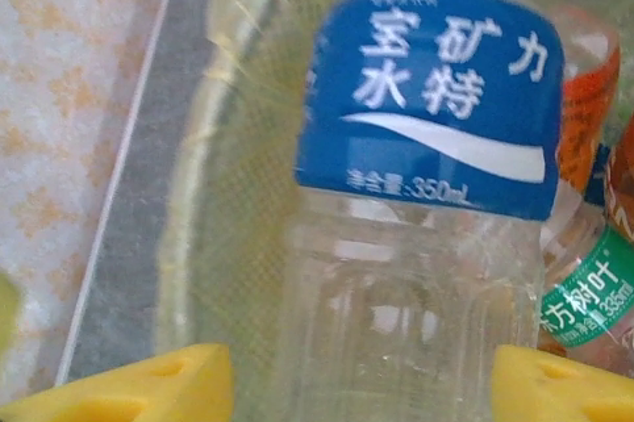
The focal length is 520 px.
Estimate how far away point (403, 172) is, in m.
0.105
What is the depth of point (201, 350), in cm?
8.5
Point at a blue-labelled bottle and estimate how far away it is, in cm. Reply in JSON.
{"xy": [426, 171], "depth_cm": 10.4}
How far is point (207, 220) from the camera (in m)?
0.140
